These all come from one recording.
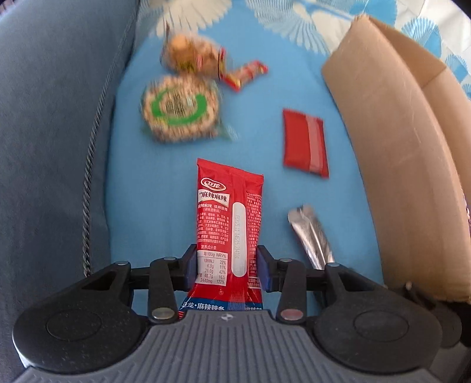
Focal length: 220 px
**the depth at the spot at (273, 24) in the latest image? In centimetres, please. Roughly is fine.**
29

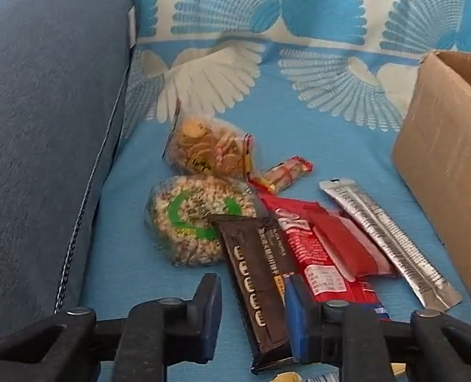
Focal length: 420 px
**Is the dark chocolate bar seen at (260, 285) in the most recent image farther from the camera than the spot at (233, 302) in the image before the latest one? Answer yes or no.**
Yes.

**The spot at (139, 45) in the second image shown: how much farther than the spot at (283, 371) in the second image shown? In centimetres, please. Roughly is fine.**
27

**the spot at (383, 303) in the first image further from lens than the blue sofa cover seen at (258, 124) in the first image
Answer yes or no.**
No.

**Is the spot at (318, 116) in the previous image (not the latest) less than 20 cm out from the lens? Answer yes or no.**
No.

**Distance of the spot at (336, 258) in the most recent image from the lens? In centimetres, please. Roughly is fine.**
30

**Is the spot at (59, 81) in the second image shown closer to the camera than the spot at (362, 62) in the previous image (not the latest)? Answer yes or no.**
No.

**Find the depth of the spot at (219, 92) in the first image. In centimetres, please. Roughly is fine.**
24

